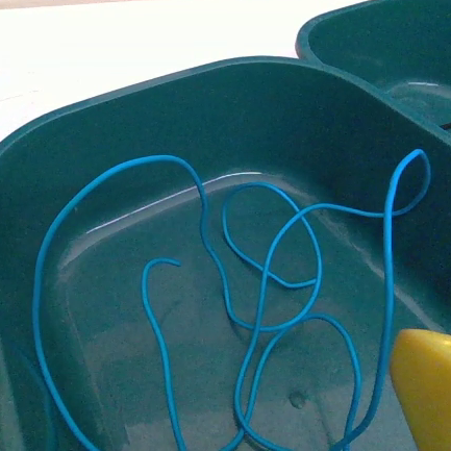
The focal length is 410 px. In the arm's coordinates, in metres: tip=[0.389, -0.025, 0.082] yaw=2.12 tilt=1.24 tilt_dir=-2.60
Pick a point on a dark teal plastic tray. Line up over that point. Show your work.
Dark teal plastic tray: at (284, 122)
Where the gripper would land: (182, 434)
Gap right in the image ≈ 0.045 m
Gap up in the image ≈ 0.110 m
Image right, in the arm's axes = (cos(yaw), sin(yaw)) = (cos(2.12), sin(2.12)) = (-0.522, 0.853)
Image up, in the arm's axes = (-sin(yaw), cos(yaw)) = (-0.853, -0.522)
Move = gap right × image right + gap up × image up = 0.045 × (-0.522, 0.853) + 0.110 × (-0.853, -0.522) = (-0.117, -0.019) m
Goal = tip + move = (0.389, -0.025) + (-0.117, -0.019) = (0.272, -0.044) m
Distance to move = √((-0.117)² + (-0.019)²) = 0.119 m
Lined up already (within 0.02 m)? 0.119 ≥ 0.02, so no
